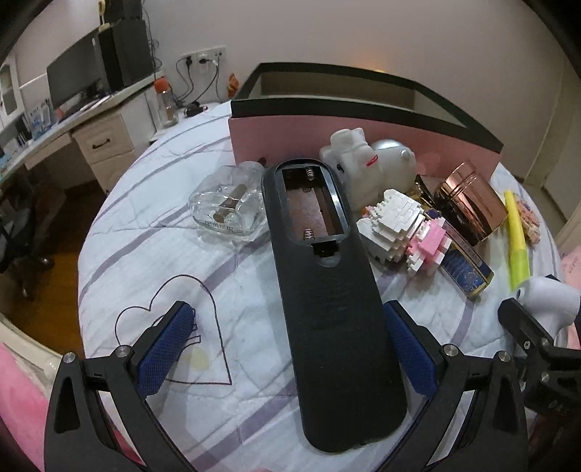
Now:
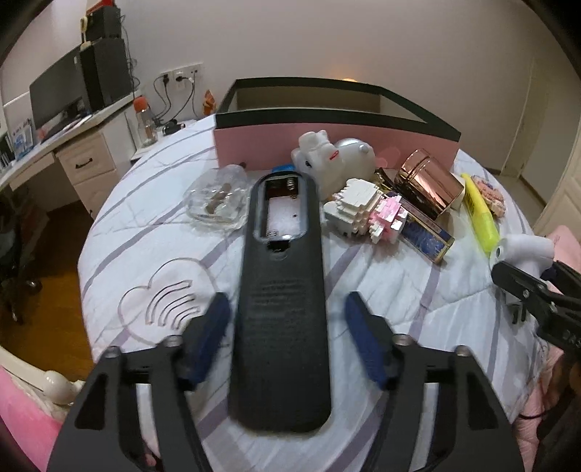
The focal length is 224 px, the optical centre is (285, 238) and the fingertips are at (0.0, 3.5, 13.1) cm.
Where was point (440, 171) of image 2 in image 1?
[486, 191]
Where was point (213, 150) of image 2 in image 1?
[229, 141]
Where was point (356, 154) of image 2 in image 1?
[396, 161]
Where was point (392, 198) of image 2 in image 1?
[435, 221]
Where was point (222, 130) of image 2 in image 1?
[239, 119]
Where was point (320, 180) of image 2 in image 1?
[353, 189]
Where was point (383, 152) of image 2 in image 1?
[421, 158]
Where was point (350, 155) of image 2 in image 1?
[390, 162]
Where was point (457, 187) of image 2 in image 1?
[502, 211]
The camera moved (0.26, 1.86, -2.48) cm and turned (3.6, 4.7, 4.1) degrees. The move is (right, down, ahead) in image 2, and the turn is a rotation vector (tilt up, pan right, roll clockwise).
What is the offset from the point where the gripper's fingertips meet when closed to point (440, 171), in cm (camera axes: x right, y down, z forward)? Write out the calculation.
Match in image 1: (486, 191)
Lens distortion: too large to triangulate
Estimated depth ≈ 14.3 cm
Right of the camera ≈ 12.5 cm
Down from the camera ≈ -5.4 cm
Offset = (right, down, depth) - fingertips = (12.5, -5.4, 14.3) - (0.0, 3.5, 13.1) = (12.5, -8.9, 1.2) cm
Would closing now pinch that exact spot? no
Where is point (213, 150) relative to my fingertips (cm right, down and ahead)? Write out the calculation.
Match in image 1: (229, 141)
Lens distortion: small
Corrected for the turn = (229, 141) rotated by (-3.6, -4.7, -4.1) degrees = (204, 160)
Disparity in y = 160 - 150 = 10 px
Pixels from centre = 160 - 238 = -78 px
Depth = (focal length × move down - pixels from centre × move ahead) / disparity = (224 × 1.86 - (-78) × (-2.48)) / 10 = (416.64 - 193.44) / 10 = 223.2 / 10 = 22.3 cm
Right of the camera ≈ -7.9 cm
Down from the camera ≈ -9.7 cm
Offset = (right, down, depth) - fingertips = (-7.9, -9.7, 22.3) - (0.0, 3.5, 13.1) = (-7.9, -13.2, 9.2) cm
Would closing now pinch that exact spot? no
